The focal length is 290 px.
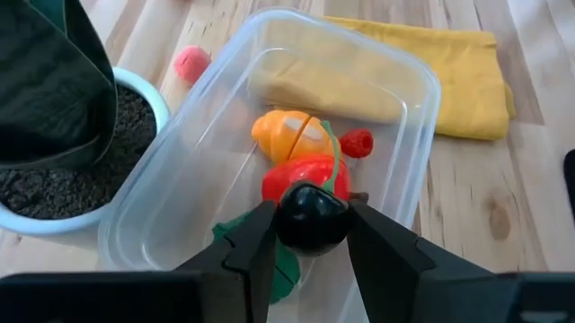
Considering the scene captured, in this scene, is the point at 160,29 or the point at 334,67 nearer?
the point at 334,67

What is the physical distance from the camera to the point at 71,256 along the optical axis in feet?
0.625

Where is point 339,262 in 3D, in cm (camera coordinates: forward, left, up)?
(20.5, -3.5, -7.0)

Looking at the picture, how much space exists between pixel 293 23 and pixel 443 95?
16.1 centimetres

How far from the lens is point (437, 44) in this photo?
29.2cm

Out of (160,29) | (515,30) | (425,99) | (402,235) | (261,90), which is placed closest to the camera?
(402,235)

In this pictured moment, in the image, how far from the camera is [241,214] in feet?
0.703

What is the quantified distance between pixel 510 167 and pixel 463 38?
14.0 cm

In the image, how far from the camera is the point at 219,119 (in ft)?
0.779

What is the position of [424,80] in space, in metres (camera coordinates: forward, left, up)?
(0.169, -0.079, 0.049)

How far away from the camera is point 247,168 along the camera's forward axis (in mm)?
227

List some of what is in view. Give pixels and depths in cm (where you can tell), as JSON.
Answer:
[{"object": "small red berry", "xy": [357, 142], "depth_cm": 21.9}, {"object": "dark cherry", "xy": [313, 218], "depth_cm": 9.3}, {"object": "red pepper", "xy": [301, 176]}, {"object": "clear tupperware", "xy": [409, 76]}]

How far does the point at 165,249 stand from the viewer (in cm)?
19.7

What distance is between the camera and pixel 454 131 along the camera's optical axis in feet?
0.819

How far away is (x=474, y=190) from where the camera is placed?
239mm

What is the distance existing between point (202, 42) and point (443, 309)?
0.937ft

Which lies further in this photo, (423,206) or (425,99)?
(423,206)

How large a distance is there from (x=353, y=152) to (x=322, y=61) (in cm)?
7.2
